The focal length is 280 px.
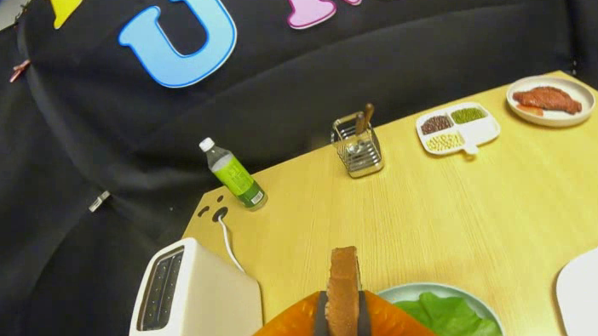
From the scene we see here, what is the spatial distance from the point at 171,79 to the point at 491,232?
80.0 cm

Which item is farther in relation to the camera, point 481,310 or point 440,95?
point 440,95

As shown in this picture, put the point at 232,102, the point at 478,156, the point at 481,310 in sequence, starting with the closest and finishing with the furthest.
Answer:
1. the point at 481,310
2. the point at 478,156
3. the point at 232,102

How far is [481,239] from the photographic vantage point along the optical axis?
302mm

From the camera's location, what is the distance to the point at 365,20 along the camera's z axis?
532 mm

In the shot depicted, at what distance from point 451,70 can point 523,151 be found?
32.4 centimetres

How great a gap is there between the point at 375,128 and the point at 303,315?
24.68 inches

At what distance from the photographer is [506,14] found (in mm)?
444

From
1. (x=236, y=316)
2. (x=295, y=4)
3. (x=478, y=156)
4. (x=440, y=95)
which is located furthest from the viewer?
(x=440, y=95)

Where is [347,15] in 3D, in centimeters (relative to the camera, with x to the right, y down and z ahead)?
(9.2, -39.1, 52.9)

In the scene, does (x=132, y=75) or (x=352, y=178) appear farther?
(x=132, y=75)

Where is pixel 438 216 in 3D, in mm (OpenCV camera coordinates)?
(207, 83, 375)

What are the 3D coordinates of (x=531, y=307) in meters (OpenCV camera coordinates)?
(0.250, 0.179, 0.189)

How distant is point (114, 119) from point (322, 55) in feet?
2.247

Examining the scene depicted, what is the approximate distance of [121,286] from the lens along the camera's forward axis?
794 millimetres

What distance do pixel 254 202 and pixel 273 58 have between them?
1.283 feet

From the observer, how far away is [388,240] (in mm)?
391

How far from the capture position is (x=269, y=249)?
1.670ft

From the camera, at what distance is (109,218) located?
0.896m

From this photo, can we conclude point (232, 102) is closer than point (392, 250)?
No

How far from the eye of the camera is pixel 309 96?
2.213ft

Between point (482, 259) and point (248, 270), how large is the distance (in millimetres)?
398

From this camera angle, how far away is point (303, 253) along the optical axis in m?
0.457
